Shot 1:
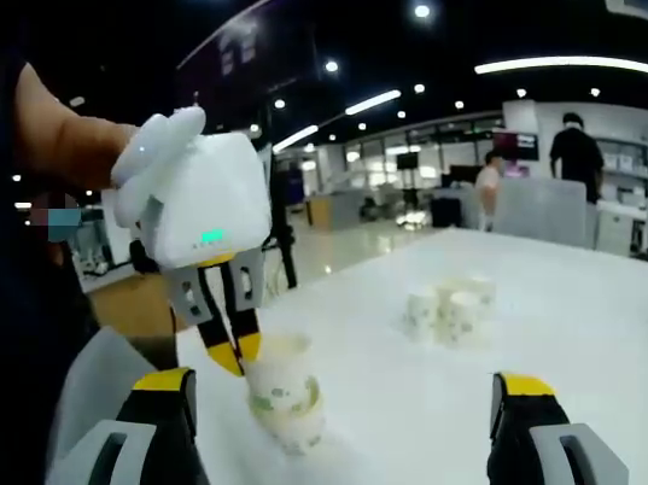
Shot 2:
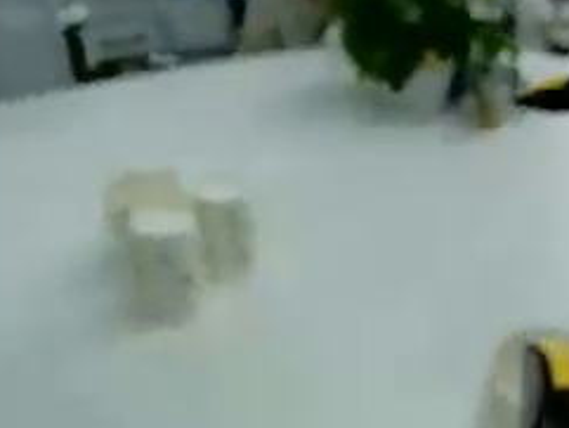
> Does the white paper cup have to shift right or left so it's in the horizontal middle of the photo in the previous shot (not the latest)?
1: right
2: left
2: left
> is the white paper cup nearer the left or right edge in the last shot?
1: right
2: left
2: left
